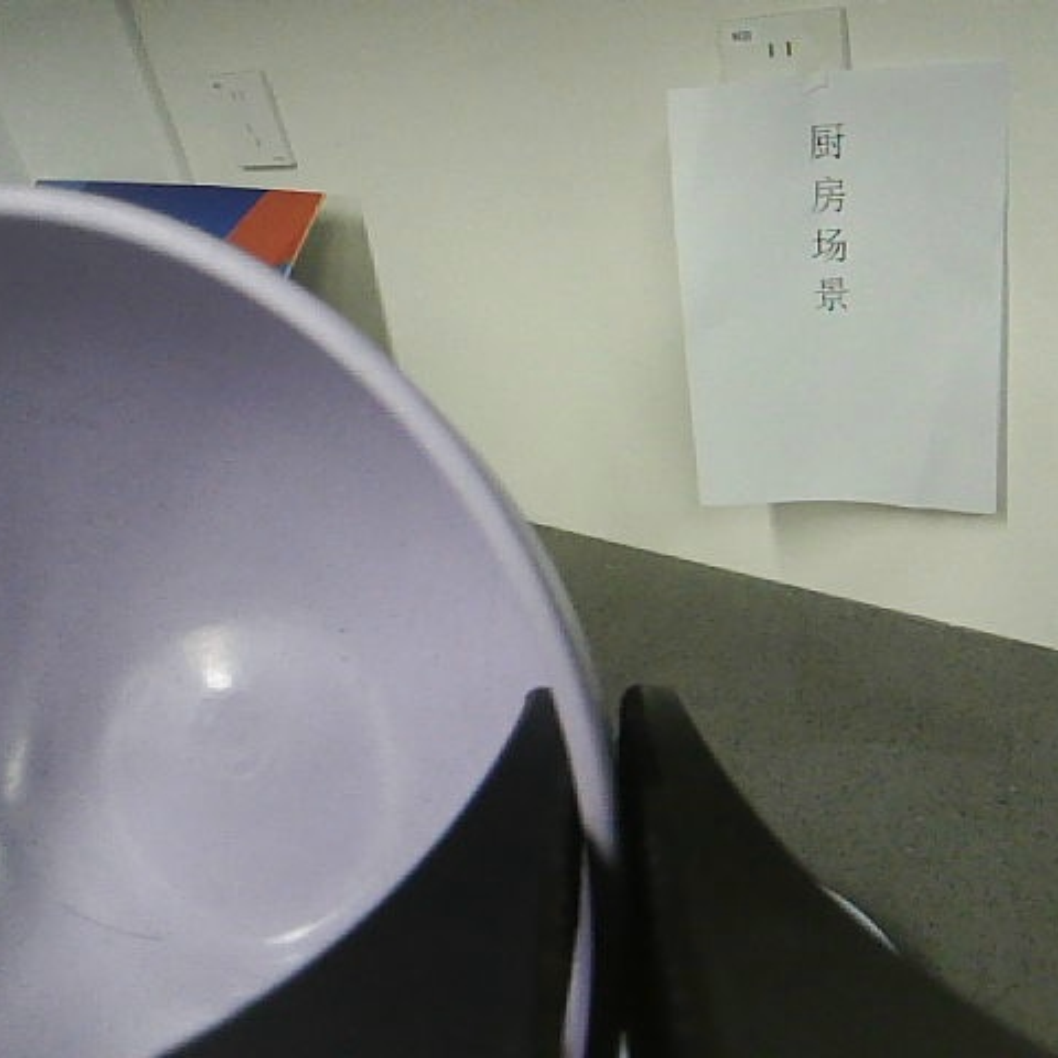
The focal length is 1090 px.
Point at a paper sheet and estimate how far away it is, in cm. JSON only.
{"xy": [840, 197], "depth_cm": 70.9}
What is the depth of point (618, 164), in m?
0.819
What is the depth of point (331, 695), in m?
0.169
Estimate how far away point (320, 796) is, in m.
0.170
